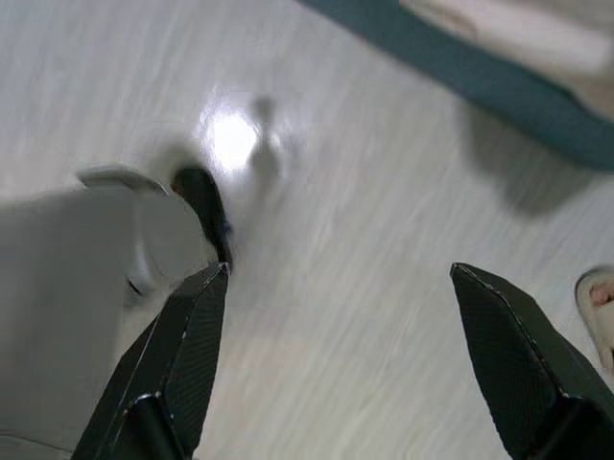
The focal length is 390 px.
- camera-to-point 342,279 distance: 668 millimeters
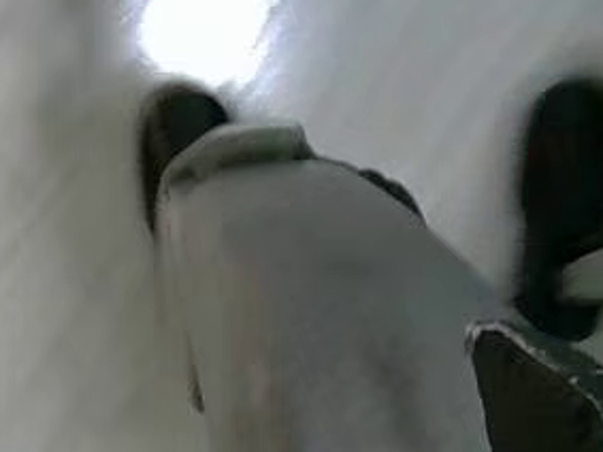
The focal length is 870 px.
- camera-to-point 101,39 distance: 581 millimeters
